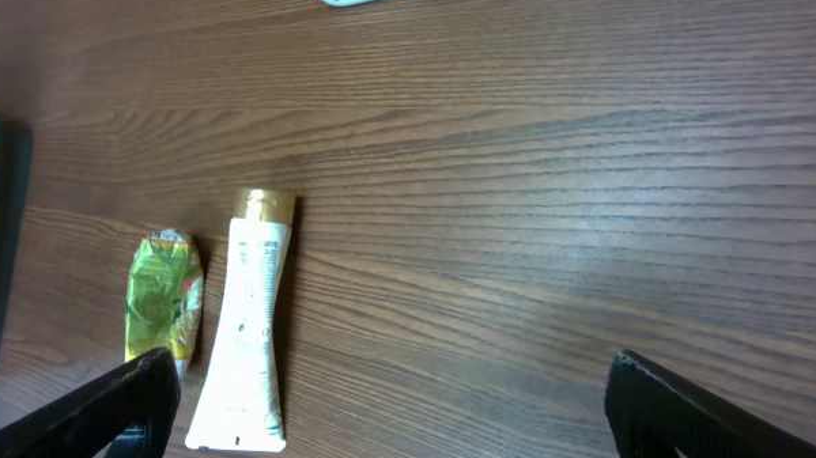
### State the distance between the gripper fingertips and the green packet. Measure in mm. Leave out the unit.
341

